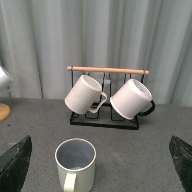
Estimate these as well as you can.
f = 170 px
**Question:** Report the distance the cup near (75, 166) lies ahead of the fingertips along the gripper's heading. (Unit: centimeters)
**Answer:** 20.3 cm

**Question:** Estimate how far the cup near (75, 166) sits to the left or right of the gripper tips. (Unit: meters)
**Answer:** Left 0.028 m

